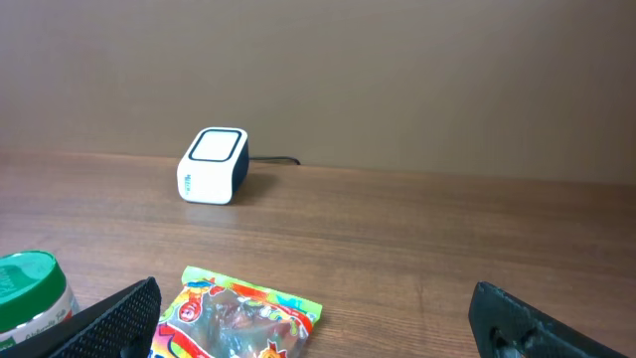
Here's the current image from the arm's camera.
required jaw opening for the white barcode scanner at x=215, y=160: 4.3in.
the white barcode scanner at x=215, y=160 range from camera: 19.4in.
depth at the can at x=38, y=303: 9.3in.
